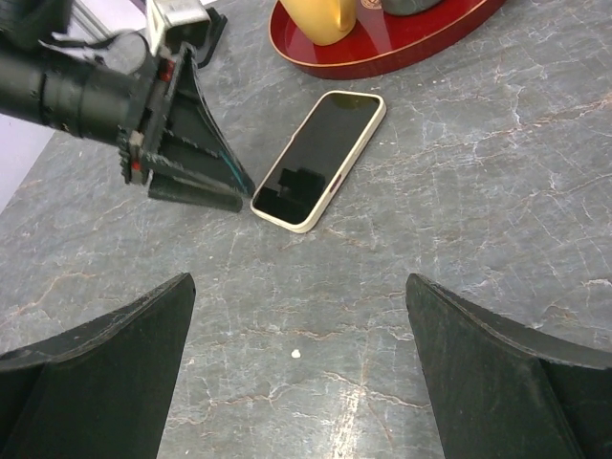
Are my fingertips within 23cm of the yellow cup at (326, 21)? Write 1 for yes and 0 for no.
0

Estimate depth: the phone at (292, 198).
33.5cm

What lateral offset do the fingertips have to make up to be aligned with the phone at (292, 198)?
left: 0.8cm

